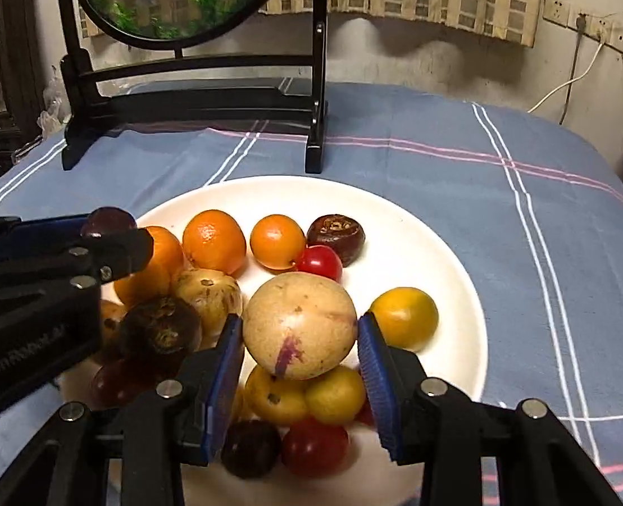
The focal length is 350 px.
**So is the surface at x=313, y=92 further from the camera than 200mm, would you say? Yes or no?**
Yes

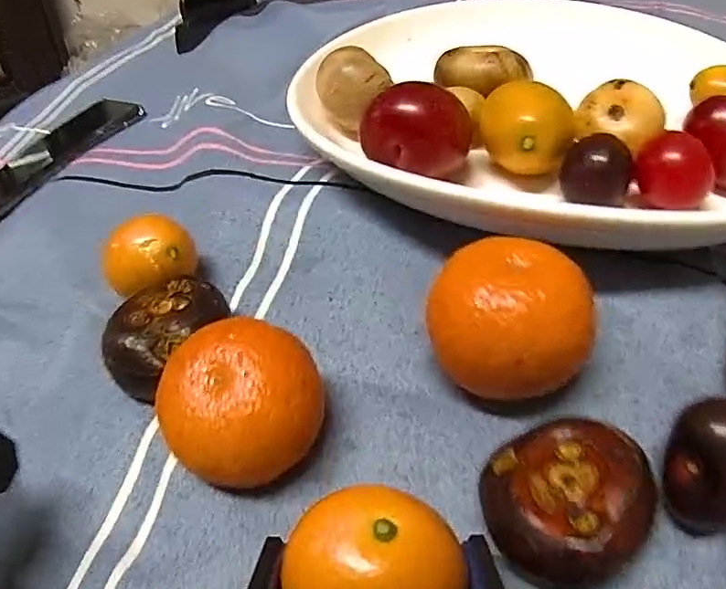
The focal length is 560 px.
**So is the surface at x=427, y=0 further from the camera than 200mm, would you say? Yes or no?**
Yes

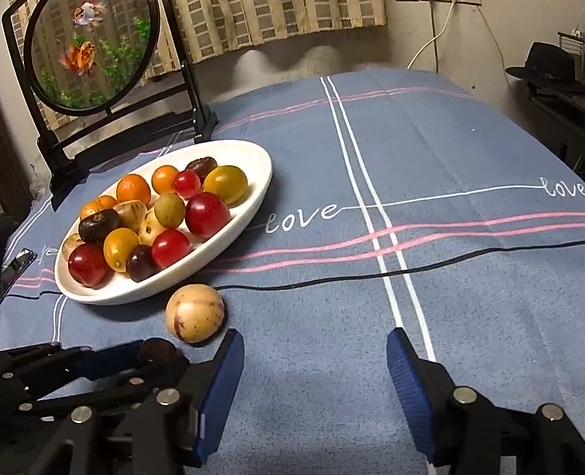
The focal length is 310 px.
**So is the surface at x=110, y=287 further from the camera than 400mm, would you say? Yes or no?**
No

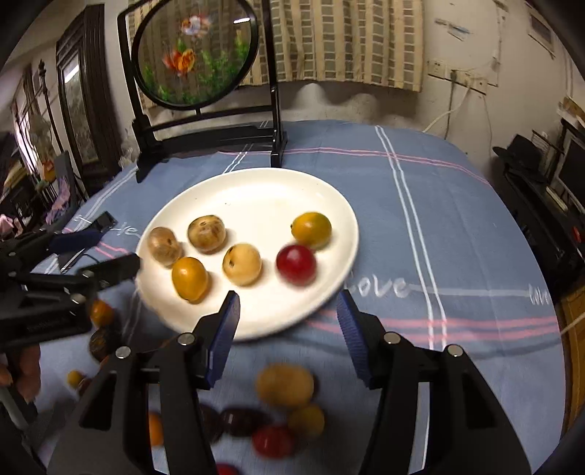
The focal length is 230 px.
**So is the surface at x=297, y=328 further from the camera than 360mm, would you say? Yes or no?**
No

